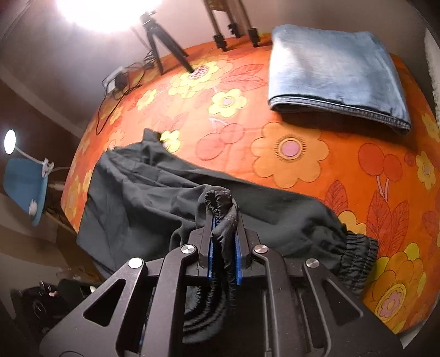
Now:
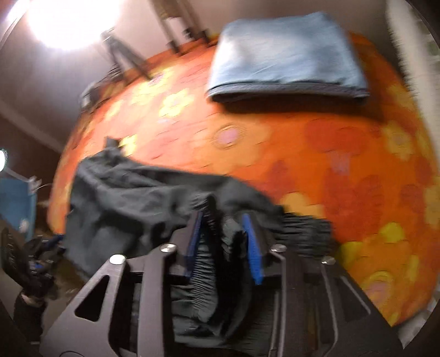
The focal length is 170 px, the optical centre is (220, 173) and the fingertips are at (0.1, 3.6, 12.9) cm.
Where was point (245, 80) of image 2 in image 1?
[309, 95]
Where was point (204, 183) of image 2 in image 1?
[273, 196]
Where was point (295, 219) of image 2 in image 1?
[353, 236]
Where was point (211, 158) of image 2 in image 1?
[274, 169]
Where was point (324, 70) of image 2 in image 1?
[378, 97]
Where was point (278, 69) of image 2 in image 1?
[337, 88]
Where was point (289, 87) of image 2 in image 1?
[349, 110]
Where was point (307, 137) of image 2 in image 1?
[359, 160]
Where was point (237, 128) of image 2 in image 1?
[298, 141]
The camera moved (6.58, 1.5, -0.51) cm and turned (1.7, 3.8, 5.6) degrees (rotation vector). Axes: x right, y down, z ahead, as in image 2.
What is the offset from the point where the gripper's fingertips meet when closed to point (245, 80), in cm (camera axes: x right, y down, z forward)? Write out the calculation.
Same point in image 1: (309, 95)
Lens distortion: too large to triangulate
Depth by eye ≈ 20.8 cm
Right of the camera ≈ 3.4 cm
Down from the camera ≈ -12.8 cm
From the fingertips = (right, down, depth) - fingertips = (3.4, -12.8, 20.8) - (0.1, 3.6, 12.9) = (3.3, -16.4, 7.9) cm
Between the fingers? no
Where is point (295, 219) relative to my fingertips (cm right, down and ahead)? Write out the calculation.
Same point in image 1: (353, 236)
Lens distortion: too large to triangulate
Depth by eye ≈ 13.6 cm
Right of the camera ≈ 6.6 cm
Down from the camera ≈ 4.1 cm
From the fingertips = (right, down, depth) - fingertips = (6.6, 4.1, 13.6) - (0.1, 3.6, 12.9) = (6.5, 0.5, 0.7) cm
Between the fingers? no
